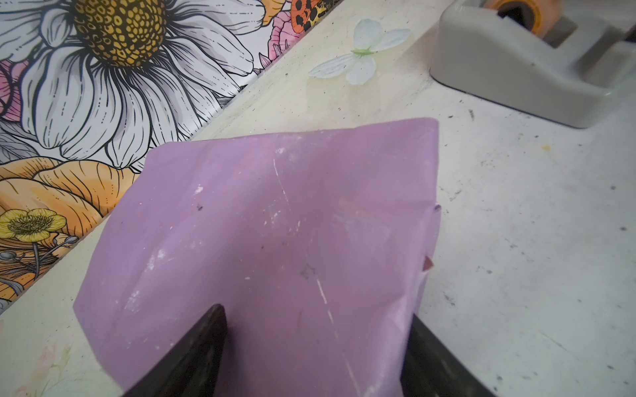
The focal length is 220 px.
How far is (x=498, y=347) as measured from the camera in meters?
0.115

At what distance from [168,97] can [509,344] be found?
1.345 ft

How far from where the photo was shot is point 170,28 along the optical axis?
275mm

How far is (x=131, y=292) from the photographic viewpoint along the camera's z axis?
0.118 m

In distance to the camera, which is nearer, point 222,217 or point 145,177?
point 222,217

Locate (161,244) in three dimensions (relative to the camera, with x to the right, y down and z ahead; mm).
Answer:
(-83, 28, 125)

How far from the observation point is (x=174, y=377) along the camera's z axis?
0.202ft

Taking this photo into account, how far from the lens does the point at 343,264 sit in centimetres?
8.2

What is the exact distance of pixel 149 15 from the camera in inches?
10.18

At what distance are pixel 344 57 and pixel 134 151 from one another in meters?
0.318

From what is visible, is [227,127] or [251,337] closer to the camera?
[251,337]

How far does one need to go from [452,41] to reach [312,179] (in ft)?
0.528

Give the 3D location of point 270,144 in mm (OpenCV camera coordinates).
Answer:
(-24, -26, 133)

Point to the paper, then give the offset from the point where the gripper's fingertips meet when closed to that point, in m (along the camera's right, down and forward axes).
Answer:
(261, 212), offset (-0.024, -0.041, 0.020)

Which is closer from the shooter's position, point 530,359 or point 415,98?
point 530,359

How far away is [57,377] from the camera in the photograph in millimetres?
217

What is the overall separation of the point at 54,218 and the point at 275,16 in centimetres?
42.0

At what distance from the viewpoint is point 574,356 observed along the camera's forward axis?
105 millimetres
